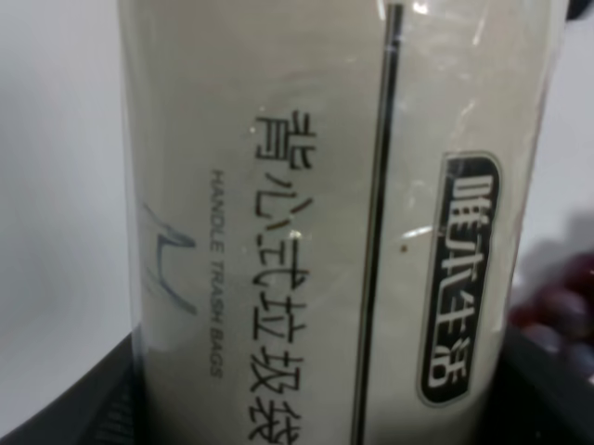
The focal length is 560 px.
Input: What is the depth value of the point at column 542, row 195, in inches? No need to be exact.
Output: 11 inches.
